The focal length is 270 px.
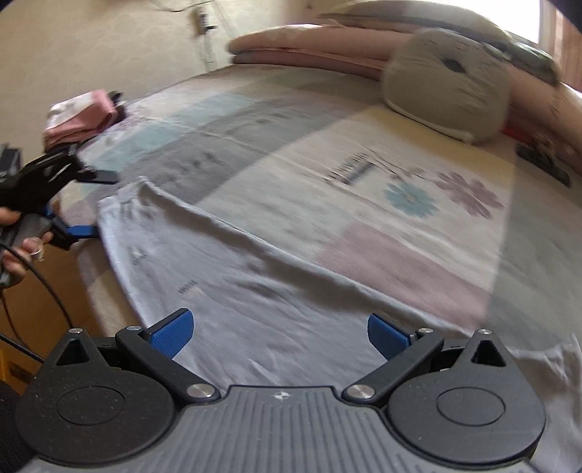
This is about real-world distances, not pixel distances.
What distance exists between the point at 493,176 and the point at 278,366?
17.64 inches

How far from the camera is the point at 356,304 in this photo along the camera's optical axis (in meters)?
0.216

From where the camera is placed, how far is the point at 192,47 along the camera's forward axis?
1.342m

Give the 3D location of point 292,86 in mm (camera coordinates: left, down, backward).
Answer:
(-32, -465, -670)

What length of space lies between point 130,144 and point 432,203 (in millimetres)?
615

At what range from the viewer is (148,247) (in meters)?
0.290

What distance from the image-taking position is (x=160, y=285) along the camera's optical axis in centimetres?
25.3

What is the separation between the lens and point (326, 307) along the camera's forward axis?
0.722 feet

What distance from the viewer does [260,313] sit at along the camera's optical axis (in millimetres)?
224

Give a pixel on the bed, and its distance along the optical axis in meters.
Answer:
[418, 233], 0.276 meters

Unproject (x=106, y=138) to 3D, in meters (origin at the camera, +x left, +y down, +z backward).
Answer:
(0.495, -0.315, -0.603)

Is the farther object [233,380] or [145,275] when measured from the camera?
[145,275]

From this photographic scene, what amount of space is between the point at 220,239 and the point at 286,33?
99.1cm

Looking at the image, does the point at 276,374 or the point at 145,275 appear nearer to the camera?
the point at 276,374

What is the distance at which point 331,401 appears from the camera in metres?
0.055

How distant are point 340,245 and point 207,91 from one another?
2.444 feet

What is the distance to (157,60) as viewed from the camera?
1.240m

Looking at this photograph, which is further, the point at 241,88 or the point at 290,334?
the point at 241,88
